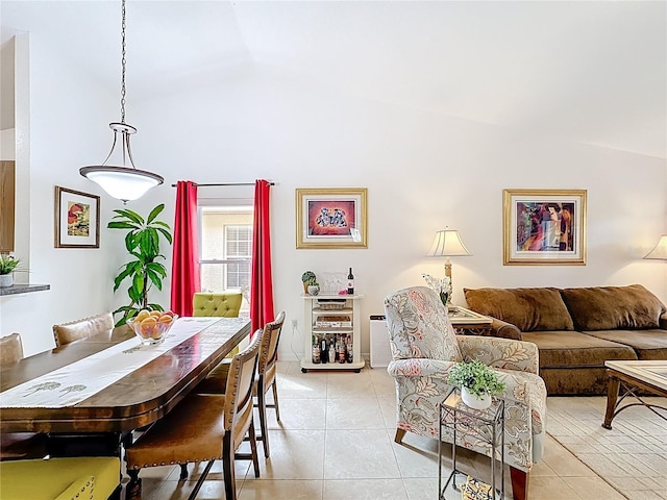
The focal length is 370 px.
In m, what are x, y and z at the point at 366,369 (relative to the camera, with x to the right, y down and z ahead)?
(0.36, 1.32, 4.10)

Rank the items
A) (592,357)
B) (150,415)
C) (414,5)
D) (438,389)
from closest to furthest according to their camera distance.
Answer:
1. (150,415)
2. (438,389)
3. (414,5)
4. (592,357)

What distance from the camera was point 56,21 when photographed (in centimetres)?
295

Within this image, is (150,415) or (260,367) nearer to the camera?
(150,415)

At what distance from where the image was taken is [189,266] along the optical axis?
4.23 metres

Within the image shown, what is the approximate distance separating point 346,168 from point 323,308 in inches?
65.8

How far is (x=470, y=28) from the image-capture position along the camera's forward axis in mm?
2746

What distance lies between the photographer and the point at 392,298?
2453 millimetres

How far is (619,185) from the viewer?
4375 millimetres

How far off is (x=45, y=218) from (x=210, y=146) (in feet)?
6.07

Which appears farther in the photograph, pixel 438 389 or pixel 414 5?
pixel 414 5

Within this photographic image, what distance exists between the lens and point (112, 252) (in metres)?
4.25

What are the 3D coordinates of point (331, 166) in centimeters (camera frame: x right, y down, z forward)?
(-2, -100, 439)

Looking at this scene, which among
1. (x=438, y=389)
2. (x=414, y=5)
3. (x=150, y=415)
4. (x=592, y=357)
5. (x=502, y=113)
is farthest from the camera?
(x=502, y=113)

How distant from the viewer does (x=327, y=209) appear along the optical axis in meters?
4.39

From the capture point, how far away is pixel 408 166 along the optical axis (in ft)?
14.4

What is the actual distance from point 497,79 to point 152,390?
3594 millimetres

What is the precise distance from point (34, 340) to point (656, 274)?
648cm

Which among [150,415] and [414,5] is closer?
[150,415]

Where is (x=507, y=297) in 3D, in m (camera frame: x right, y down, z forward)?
(1.84, 0.50, 3.92)

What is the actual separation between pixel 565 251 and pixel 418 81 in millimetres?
2645

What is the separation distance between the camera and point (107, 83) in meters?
3.97

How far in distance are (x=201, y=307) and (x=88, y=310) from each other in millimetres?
1389
